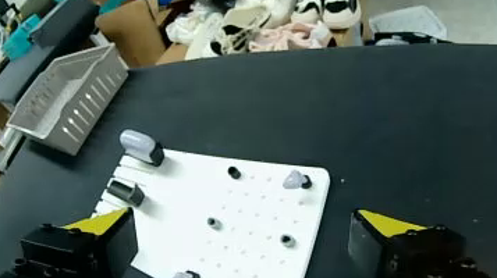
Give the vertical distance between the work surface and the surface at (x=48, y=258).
22.1cm

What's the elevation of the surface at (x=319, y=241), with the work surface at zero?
0.0cm

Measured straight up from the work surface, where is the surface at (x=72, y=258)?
21.9cm

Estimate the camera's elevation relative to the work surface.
26.7cm

